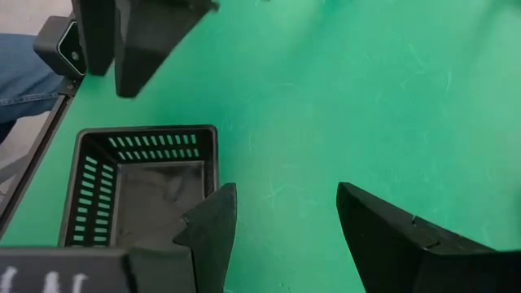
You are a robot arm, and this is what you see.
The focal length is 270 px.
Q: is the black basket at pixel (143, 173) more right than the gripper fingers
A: No
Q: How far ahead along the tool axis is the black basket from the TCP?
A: About 13.9 centimeters, forward only.
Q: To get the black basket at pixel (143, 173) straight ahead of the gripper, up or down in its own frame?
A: It's down.
